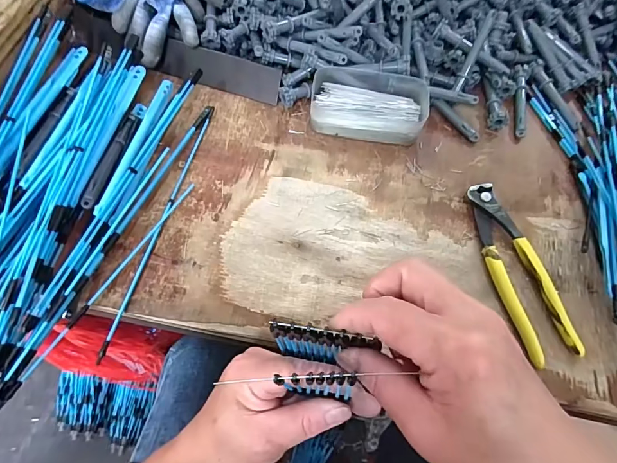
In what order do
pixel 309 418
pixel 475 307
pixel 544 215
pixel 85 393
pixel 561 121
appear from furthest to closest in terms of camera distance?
pixel 85 393, pixel 561 121, pixel 544 215, pixel 309 418, pixel 475 307

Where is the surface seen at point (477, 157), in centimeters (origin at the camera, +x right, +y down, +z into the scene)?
(18.0, -7.9, 40.6)

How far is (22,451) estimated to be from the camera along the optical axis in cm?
93.9

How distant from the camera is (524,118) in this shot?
0.425 m

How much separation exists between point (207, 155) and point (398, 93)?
218 mm

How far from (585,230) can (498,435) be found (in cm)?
31.1

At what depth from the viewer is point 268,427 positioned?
219mm

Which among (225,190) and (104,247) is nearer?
(104,247)

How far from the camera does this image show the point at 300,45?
16.47 inches

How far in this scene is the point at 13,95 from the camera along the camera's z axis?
0.321 m

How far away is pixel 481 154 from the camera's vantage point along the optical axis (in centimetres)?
40.8

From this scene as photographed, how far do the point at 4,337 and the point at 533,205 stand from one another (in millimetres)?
462

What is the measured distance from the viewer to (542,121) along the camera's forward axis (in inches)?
17.14

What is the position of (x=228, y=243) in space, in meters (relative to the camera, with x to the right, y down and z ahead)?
(-0.072, 0.011, 0.343)

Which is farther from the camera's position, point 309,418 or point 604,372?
point 604,372

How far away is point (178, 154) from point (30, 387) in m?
1.006

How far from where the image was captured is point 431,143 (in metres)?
0.412

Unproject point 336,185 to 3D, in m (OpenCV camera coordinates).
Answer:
(0.028, -0.046, 0.378)

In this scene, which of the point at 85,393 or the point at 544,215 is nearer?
the point at 544,215

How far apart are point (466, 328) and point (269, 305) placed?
19.1 cm

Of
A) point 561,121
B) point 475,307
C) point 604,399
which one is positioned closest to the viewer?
point 475,307

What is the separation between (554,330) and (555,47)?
352mm

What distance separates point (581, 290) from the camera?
1.128 feet
